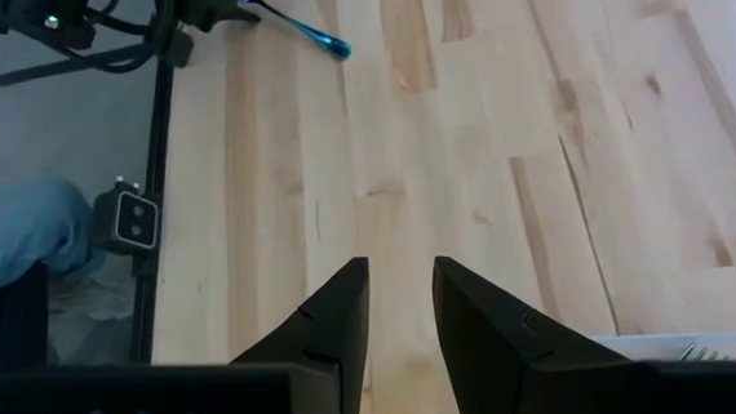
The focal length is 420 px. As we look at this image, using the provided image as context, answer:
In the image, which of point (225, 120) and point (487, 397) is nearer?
point (487, 397)

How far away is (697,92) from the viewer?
333 mm

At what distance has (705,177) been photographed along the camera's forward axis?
311mm

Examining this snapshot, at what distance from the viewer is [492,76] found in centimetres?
37.4

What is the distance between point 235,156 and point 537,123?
0.893 ft

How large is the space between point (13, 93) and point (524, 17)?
1.65 metres

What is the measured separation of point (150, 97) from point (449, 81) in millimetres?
310

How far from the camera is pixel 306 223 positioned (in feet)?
1.19

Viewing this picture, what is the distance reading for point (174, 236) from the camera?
382mm

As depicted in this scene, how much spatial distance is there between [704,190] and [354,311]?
13.57 inches

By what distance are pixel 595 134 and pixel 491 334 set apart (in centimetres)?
32.3

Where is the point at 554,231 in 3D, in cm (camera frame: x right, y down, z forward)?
(14.2, 1.9, 32.0)

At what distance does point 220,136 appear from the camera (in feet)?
1.34

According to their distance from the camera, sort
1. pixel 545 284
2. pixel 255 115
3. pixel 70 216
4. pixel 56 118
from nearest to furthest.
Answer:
1. pixel 545 284
2. pixel 255 115
3. pixel 70 216
4. pixel 56 118

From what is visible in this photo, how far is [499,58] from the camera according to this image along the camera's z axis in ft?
1.24

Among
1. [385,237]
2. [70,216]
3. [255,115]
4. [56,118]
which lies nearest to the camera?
[385,237]

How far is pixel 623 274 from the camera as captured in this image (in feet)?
0.98

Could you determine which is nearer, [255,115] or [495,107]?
[495,107]

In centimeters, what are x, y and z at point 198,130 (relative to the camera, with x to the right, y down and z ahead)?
(-16.8, -7.6, 41.7)

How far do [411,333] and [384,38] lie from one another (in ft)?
0.91

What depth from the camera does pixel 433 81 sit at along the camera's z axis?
384mm

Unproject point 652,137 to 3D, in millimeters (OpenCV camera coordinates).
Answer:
(225, -55, 329)

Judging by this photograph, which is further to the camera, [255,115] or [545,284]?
[255,115]
